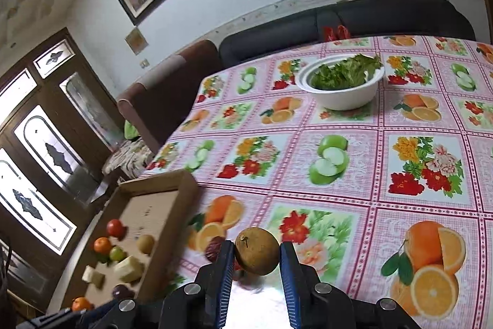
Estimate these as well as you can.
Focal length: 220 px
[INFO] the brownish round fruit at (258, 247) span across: 1 inch
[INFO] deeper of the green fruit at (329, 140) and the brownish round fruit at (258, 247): the green fruit
